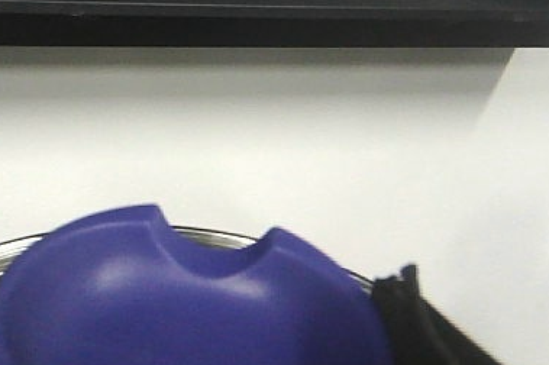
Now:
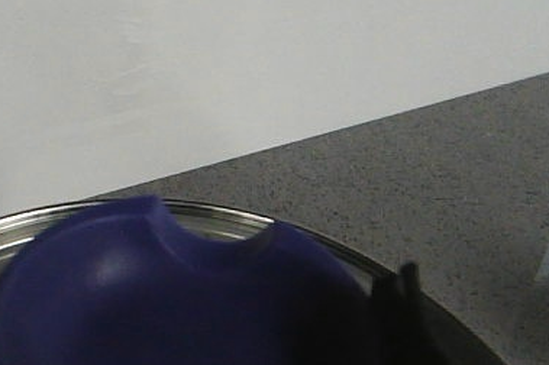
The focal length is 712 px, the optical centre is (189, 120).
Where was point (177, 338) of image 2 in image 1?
moved
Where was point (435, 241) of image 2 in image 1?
out of view
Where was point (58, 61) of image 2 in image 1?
hidden
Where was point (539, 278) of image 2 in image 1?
out of view
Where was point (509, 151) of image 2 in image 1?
out of view
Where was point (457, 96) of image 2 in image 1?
out of view
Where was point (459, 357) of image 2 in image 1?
on the gripper
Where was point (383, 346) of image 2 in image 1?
on the gripper
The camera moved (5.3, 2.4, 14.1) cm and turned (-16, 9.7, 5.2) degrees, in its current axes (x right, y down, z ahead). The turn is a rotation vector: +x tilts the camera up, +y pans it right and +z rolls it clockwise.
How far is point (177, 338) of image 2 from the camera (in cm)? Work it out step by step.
In image 1: it moved, so can't triangulate
Estimated depth ≈ 10.9 cm
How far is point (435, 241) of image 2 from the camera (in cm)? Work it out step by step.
In image 1: out of view, so can't triangulate
Estimated depth ≈ 42.5 cm
